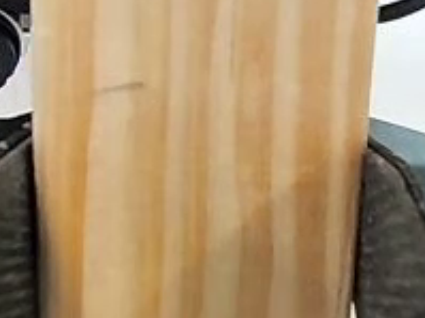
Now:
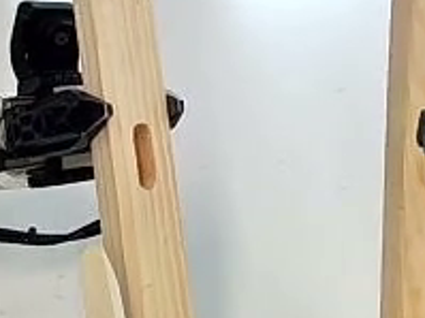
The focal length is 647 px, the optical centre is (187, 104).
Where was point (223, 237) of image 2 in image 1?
hidden
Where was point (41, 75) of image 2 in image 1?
hidden
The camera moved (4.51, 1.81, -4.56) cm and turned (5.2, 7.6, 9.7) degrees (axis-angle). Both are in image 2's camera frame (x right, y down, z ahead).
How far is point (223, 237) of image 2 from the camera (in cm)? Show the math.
Same point in image 1: hidden, so can't triangulate
Estimated depth: about 47.6 cm
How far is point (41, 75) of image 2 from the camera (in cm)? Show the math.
Same point in image 1: hidden, so can't triangulate
Estimated depth: about 36.0 cm
